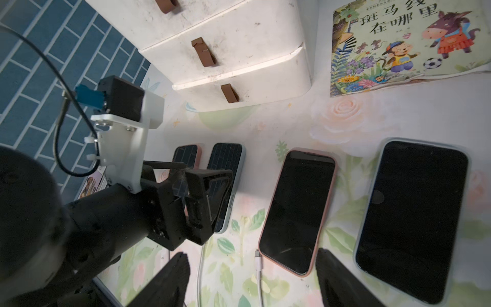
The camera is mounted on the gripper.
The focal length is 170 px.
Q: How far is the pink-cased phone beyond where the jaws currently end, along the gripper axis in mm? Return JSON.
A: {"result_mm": 121}
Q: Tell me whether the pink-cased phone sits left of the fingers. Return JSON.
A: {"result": false}
